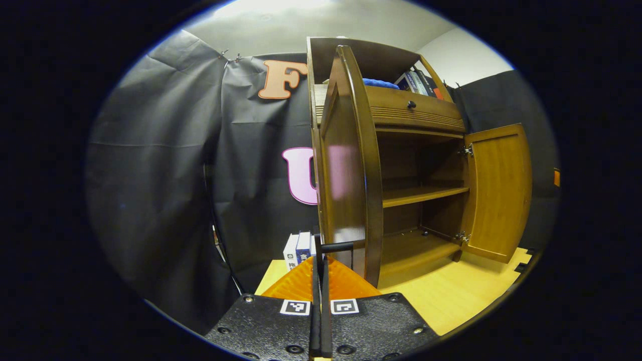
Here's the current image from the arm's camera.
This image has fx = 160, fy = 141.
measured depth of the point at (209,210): 436 mm.
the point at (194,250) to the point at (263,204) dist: 345 mm.
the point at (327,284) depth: 85 mm.
